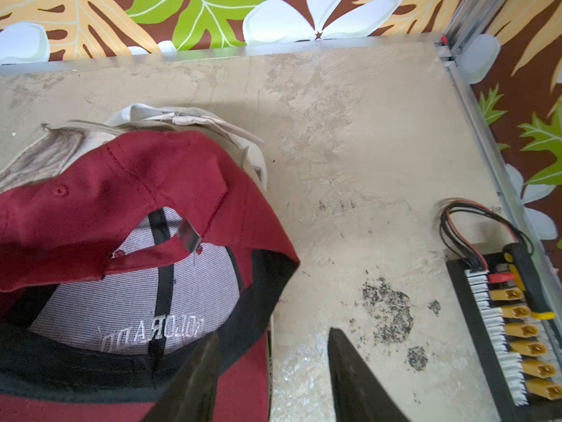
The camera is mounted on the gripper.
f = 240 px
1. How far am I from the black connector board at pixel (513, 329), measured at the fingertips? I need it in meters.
Estimated at 0.247 m.
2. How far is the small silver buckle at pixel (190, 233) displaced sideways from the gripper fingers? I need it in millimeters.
About 53 mm to the left, I think.
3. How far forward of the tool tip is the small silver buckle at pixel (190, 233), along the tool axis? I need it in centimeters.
Approx. 6.7 cm.
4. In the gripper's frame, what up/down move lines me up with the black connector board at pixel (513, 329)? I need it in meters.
Move 0.093 m down.
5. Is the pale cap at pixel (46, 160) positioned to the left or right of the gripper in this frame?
Left, I think.
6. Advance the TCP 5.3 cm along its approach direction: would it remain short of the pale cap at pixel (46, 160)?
yes
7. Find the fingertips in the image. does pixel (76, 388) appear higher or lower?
Pixel (76, 388) is lower in the image.
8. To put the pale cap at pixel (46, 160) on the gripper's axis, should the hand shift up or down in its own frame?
The gripper should go up.
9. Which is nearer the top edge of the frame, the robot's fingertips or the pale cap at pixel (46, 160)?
The pale cap at pixel (46, 160) is closer to the top edge than the robot's fingertips.
